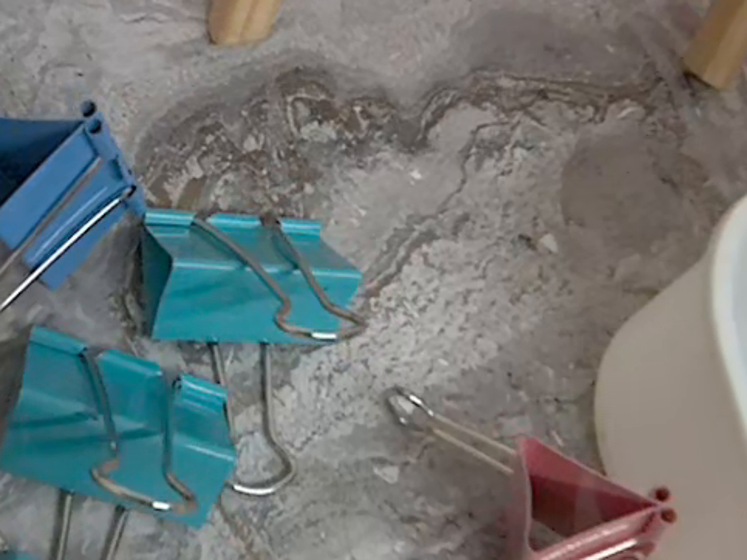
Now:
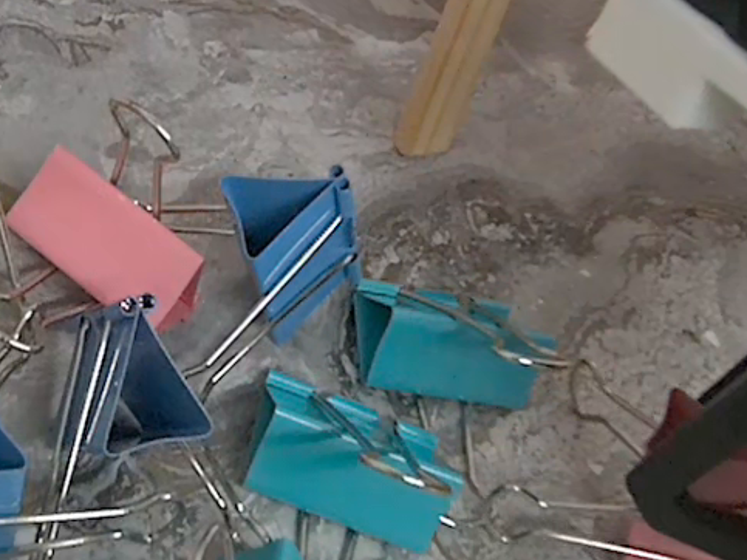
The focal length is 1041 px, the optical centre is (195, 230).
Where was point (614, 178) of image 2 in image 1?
[460, 57]
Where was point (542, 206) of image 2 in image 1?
[374, 97]
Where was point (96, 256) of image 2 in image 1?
out of view
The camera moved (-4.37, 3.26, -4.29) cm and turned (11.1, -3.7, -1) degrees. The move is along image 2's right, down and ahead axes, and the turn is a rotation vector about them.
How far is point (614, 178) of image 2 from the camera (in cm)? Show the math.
Match in image 1: (460, 57)
Lens distortion: small, but non-square pixels can throw off triangulation
Depth ≈ 37.3 cm
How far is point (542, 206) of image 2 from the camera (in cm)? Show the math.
Match in image 1: (374, 97)
Lens distortion: small, but non-square pixels can throw off triangulation
Depth ≈ 35.7 cm
